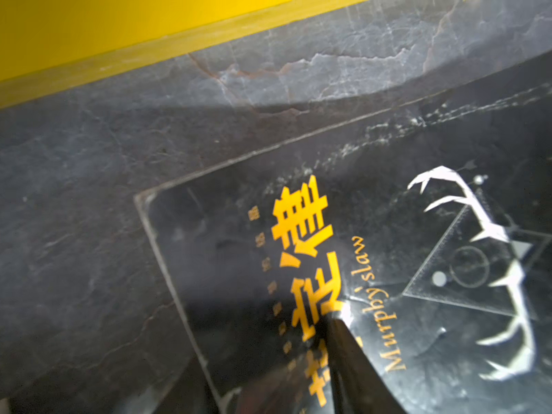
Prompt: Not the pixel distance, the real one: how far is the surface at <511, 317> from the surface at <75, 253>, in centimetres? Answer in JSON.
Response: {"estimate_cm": 18.8}

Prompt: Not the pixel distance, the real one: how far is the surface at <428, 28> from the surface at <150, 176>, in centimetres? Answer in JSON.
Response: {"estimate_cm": 15.6}

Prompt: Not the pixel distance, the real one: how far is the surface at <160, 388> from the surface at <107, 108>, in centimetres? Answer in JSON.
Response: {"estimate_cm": 10.7}

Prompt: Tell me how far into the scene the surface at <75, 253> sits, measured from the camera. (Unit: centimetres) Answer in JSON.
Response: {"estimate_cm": 8.8}

